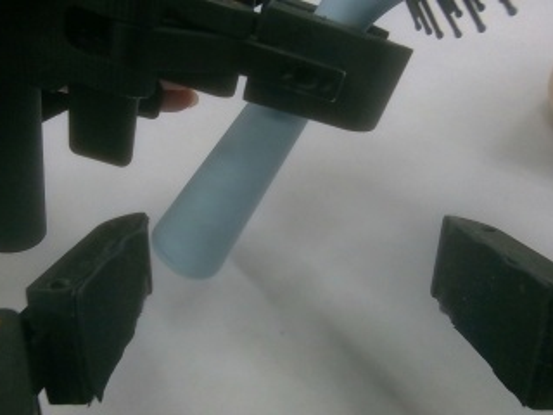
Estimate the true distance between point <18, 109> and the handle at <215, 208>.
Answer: It's about 2.7 inches.
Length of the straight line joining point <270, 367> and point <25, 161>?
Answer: Approximately 4.7 inches.
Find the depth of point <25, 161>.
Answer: Roughly 4.8 inches.
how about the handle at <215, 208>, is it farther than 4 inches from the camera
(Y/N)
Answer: Y
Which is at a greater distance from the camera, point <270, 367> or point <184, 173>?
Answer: My answer is point <184, 173>.
